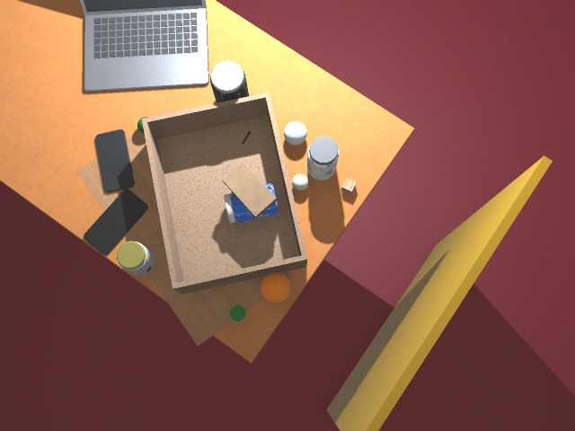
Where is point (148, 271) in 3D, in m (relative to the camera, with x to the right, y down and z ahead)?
(-0.325, 0.131, 1.544)

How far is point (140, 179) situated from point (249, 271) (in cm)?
38.7

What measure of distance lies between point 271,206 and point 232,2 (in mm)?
1408

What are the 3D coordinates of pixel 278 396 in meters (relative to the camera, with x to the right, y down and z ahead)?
(-0.033, 0.633, 2.309)

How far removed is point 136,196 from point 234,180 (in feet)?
0.859

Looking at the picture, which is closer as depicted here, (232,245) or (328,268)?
(232,245)

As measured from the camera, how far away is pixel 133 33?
5.510 ft

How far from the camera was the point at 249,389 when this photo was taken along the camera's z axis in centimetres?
231.5

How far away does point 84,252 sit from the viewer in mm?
2426

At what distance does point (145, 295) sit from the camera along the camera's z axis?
2390 millimetres

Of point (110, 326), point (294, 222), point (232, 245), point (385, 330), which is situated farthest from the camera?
point (110, 326)

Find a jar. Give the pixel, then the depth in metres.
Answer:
(322, 158), 1.476 metres

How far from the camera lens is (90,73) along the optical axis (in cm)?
165.8

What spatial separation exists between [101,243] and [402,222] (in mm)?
1230

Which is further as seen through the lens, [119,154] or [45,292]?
[45,292]

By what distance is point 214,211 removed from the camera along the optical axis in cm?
158.6

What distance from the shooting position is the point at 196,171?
160.8 centimetres

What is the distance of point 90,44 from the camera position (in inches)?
65.96
